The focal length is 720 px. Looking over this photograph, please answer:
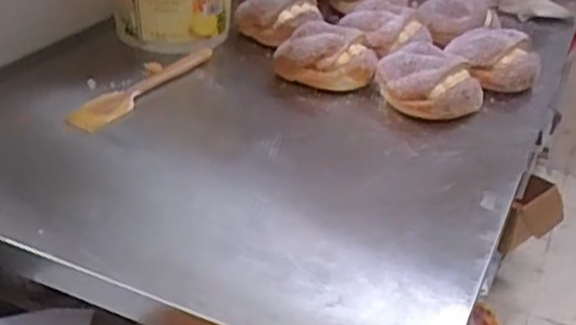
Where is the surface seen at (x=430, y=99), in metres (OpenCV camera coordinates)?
(0.191, -0.084, 0.960)

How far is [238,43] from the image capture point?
3.823 feet

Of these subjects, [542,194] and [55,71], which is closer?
[55,71]

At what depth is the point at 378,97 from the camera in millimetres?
997

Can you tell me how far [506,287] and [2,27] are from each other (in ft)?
5.143

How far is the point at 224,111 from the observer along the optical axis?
3.136 feet

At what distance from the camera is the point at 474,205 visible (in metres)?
0.816

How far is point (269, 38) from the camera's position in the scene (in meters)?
1.135

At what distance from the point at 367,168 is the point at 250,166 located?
144 mm

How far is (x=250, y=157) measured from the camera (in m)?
0.890

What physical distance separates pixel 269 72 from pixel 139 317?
533 mm

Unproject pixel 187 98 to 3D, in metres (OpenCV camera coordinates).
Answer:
(-0.132, -0.085, 0.957)

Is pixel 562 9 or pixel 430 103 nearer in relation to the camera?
pixel 430 103

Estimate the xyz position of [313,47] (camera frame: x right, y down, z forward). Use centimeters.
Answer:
(3.5, -16.0, 100.6)

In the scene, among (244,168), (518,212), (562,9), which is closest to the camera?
(244,168)

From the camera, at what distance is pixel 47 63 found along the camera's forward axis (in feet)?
3.414

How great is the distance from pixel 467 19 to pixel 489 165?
0.419m

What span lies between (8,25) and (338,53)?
0.567 metres

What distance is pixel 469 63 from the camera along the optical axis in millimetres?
1016

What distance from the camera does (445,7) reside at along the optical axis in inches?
47.85

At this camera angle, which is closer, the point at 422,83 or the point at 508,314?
the point at 422,83

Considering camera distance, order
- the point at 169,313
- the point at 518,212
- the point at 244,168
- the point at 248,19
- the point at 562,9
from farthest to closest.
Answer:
the point at 518,212 > the point at 562,9 > the point at 248,19 > the point at 244,168 > the point at 169,313
